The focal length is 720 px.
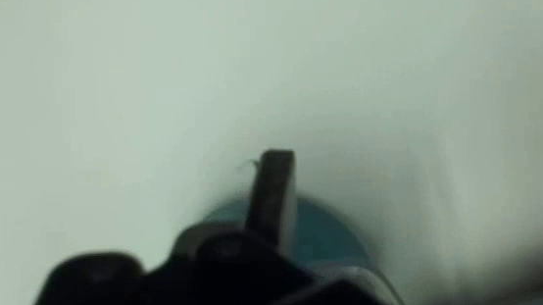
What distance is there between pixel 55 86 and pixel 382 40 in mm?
172

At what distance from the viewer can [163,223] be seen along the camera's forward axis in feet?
1.34

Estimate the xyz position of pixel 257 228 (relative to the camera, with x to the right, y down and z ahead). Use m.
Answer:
(-0.002, 0.013, 0.127)

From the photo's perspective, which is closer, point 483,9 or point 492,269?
point 483,9

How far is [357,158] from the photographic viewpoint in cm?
38.1

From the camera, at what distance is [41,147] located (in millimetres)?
402

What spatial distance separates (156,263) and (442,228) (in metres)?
0.16

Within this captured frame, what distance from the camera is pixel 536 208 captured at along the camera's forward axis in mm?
379

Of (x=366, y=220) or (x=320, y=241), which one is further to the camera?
(x=366, y=220)

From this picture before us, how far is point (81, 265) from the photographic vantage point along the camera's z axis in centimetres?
11.3

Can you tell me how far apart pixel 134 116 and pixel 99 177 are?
0.04 m

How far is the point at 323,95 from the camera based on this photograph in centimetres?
37.1

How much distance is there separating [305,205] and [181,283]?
0.889 ft

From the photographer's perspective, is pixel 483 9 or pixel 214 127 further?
pixel 214 127

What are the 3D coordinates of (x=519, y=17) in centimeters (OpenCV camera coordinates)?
(12.3, -6.7, 34.2)

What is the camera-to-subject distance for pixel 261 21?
36.0 cm

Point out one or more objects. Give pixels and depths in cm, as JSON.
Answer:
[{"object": "blue pot", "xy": [325, 236], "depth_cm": 36.4}]

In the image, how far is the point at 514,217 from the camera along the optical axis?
382 millimetres
